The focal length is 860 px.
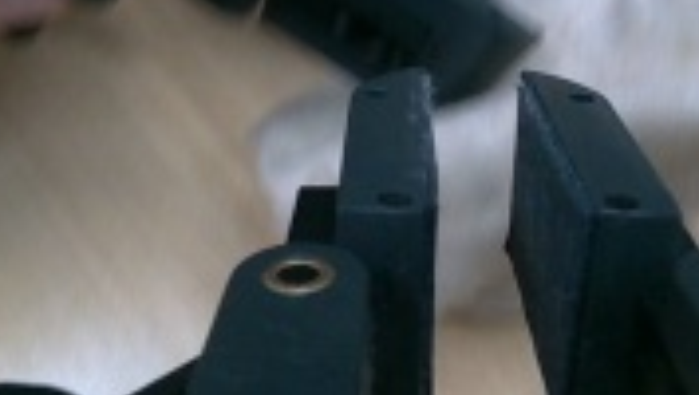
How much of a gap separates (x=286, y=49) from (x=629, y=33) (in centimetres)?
8.8

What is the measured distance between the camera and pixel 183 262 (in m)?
0.167

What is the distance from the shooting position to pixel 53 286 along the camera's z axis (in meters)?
0.170

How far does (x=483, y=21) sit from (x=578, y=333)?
6.3 centimetres

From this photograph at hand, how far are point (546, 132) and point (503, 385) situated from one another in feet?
0.253

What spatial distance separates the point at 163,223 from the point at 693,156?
0.100 metres

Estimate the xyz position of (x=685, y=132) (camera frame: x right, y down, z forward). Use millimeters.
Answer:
(48, -9, 119)

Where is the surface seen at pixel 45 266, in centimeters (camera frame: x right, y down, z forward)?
(-5.8, 1.3, 17.1)

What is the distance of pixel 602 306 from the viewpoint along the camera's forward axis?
0.072 meters

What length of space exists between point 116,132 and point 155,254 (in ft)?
0.100

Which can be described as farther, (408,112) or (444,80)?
(444,80)

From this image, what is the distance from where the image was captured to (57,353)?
16.3cm

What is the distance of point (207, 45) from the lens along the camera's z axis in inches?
7.44

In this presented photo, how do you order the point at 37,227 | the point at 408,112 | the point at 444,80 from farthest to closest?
1. the point at 37,227
2. the point at 444,80
3. the point at 408,112

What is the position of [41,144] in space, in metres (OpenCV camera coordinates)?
(-0.064, -0.012, 0.184)

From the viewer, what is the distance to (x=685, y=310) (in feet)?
0.211

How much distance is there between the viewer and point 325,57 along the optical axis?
0.129 m

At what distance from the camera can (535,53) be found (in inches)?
4.85

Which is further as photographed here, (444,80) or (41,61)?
(41,61)

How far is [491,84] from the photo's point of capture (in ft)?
0.414

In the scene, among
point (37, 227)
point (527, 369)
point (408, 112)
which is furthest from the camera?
point (37, 227)

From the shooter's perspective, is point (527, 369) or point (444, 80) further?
point (527, 369)

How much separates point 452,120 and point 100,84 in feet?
0.311
